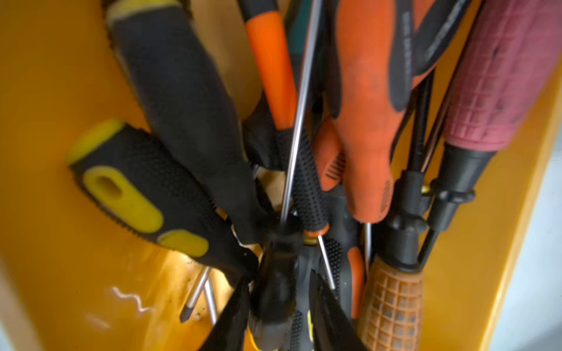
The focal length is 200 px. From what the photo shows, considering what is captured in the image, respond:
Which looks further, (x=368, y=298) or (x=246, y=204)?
(x=368, y=298)

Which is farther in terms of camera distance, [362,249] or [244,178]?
[362,249]

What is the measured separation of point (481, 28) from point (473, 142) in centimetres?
3.6

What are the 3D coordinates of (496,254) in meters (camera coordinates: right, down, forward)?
(0.086, 0.031, 0.078)

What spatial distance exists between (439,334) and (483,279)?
0.038 metres

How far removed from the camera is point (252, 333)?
8.5cm

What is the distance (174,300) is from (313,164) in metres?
0.110

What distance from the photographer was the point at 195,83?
0.049 meters

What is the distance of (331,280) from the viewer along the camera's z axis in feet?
0.321

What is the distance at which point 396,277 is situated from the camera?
0.287 ft

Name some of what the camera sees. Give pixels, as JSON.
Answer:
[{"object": "box", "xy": [45, 91]}, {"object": "black-handled screwdriver", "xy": [277, 274]}]

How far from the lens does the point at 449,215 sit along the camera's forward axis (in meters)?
0.081

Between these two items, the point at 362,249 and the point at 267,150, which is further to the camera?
the point at 362,249

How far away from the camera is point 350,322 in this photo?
0.338 ft

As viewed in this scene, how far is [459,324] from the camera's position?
91mm

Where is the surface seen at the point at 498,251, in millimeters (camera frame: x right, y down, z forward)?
(86, 29, 77)

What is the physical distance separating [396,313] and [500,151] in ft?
0.246

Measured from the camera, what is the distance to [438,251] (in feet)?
0.314
